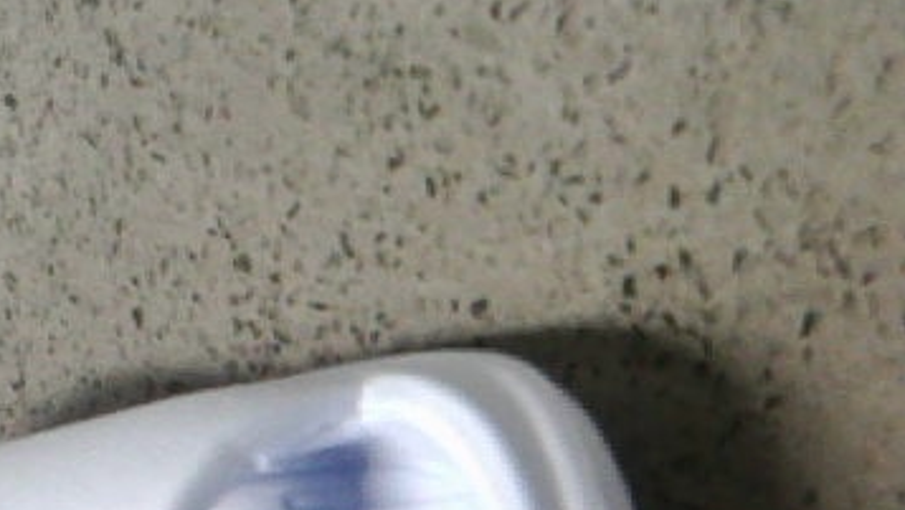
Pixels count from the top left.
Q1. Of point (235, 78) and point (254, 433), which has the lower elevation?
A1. It's point (235, 78).

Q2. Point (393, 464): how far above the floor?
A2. Its height is 2 cm.

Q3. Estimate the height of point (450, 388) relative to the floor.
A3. Its height is 3 cm.

